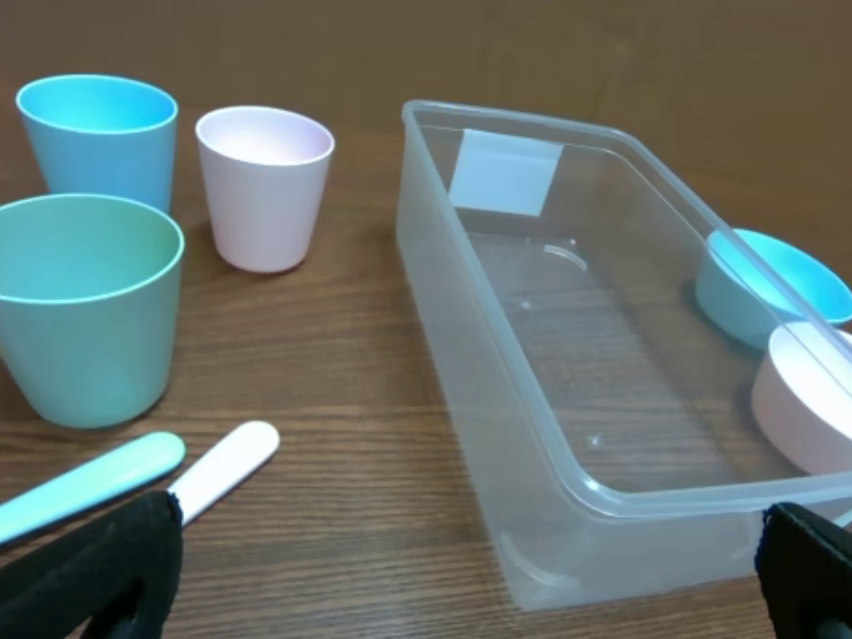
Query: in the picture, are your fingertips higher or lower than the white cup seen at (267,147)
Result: lower
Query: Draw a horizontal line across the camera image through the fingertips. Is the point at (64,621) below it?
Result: yes
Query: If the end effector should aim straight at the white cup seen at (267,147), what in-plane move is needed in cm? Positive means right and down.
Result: -13.1, -0.3
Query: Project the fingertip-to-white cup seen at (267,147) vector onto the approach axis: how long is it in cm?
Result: 30.9
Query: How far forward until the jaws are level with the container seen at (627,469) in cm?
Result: 18.4
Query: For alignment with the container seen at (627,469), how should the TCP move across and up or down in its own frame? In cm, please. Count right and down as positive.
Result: 8.5, 14.8
